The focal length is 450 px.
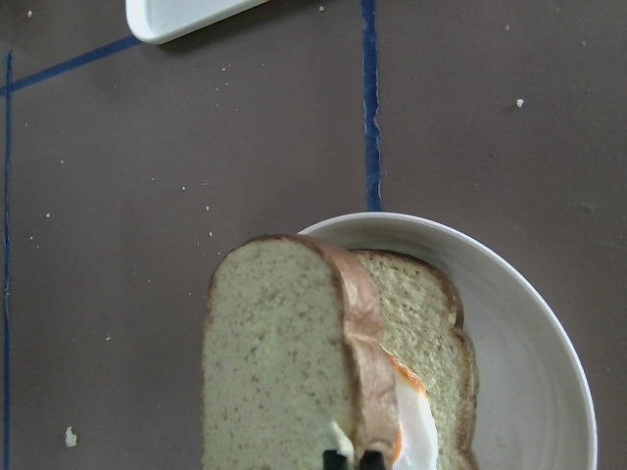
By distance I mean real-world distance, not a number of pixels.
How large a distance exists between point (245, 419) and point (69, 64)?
39.5 centimetres

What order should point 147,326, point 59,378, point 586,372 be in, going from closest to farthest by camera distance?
point 586,372 < point 147,326 < point 59,378

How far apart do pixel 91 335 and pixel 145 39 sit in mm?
251

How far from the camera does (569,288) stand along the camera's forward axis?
0.219m

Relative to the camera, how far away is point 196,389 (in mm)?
334

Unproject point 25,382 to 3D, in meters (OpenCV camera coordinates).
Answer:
(-0.282, 0.146, 0.441)

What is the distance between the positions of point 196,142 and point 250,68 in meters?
0.068

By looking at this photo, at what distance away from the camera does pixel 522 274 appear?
0.750 feet

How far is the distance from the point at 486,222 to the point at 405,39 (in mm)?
115

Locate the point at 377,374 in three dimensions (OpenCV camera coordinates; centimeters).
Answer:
(2.0, 4.5, 14.6)

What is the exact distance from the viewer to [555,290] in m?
0.222

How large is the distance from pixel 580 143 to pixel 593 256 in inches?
2.14

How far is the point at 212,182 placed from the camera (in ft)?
1.081

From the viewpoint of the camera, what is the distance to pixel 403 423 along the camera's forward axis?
217 millimetres

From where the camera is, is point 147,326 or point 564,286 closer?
point 564,286

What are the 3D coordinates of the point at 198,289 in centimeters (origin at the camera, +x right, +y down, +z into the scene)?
(-8.6, 4.1, 33.5)

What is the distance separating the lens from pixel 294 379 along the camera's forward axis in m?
0.150

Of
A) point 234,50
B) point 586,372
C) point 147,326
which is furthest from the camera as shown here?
point 147,326

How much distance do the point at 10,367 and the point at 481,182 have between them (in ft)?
1.572

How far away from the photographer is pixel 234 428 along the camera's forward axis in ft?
0.525

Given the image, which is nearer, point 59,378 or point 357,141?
point 357,141

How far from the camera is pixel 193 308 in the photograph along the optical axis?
33.7cm

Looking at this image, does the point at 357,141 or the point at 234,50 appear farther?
the point at 234,50
